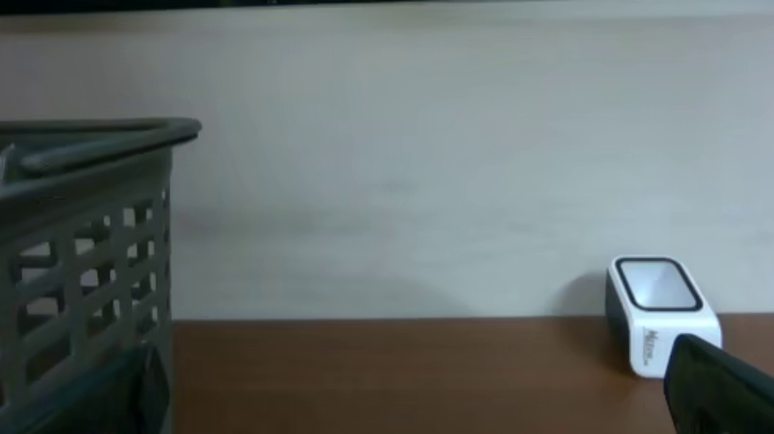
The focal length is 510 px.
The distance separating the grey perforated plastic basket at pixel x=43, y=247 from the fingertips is 21.7 cm.
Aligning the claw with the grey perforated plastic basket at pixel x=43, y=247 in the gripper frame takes 17.1 cm to the left and 5.4 cm down.
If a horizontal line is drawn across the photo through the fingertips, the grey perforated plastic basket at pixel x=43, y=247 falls above it.
